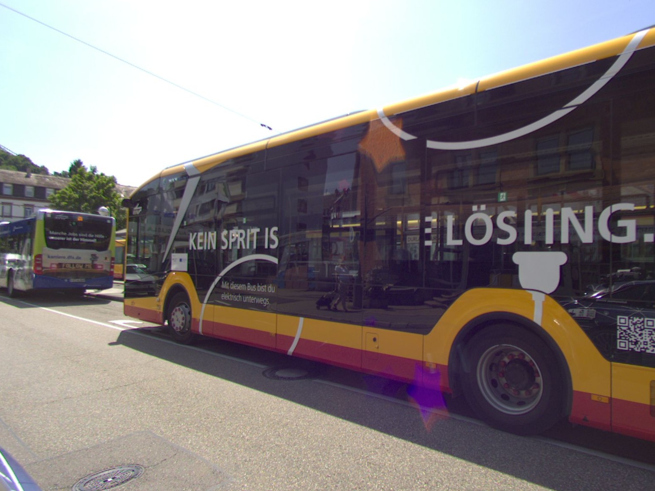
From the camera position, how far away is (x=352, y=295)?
479 cm

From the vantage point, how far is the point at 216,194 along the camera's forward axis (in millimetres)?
7146

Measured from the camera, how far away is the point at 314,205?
8507 mm

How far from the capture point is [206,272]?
7214 millimetres

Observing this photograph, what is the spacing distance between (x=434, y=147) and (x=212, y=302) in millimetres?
4382

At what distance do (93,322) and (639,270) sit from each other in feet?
36.0

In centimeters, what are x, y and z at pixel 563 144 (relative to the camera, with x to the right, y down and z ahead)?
(201, -84, 363)

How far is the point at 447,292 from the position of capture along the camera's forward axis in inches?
159

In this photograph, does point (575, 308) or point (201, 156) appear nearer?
point (575, 308)

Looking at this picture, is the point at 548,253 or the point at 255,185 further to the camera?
the point at 255,185

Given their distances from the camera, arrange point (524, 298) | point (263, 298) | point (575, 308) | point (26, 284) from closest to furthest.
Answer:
point (575, 308) < point (524, 298) < point (263, 298) < point (26, 284)

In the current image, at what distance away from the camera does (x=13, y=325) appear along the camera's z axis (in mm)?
9977

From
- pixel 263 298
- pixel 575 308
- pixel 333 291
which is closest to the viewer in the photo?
pixel 575 308

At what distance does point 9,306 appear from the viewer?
14139mm

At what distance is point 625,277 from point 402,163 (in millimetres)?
2413

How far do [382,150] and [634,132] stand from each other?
92.9 inches

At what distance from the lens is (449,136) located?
4.13m

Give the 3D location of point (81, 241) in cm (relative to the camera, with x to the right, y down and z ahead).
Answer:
(-883, -14, 1632)

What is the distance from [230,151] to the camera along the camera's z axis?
22.8 feet

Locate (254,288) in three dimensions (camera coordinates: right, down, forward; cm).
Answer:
(-103, 60, 635)

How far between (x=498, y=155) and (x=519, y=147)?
29cm

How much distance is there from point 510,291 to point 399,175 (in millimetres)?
2155

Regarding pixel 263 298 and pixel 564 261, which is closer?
pixel 564 261
